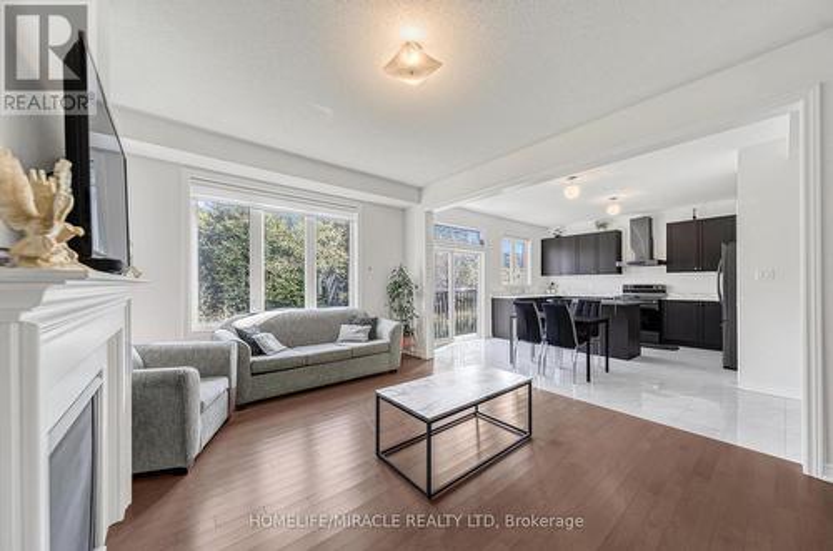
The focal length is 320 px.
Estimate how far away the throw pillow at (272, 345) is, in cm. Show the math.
Edges: (251, 336), (288, 349)
Actual span ≈ 40.6 cm
Span in pixels = √((288 − 251)² + (349 − 336)²) = 39 px
Depth = focal length × actual span / span in pixels = 320 × 40.6 / 39 = 333.1 cm
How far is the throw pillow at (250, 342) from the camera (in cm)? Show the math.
Edges: (236, 327), (258, 356)
Actual span ≈ 36.7 cm
Span in pixels = √((258 − 236)² + (356 − 327)²) = 36 px
Depth = focal length × actual span / span in pixels = 320 × 36.7 / 36 = 326.2 cm
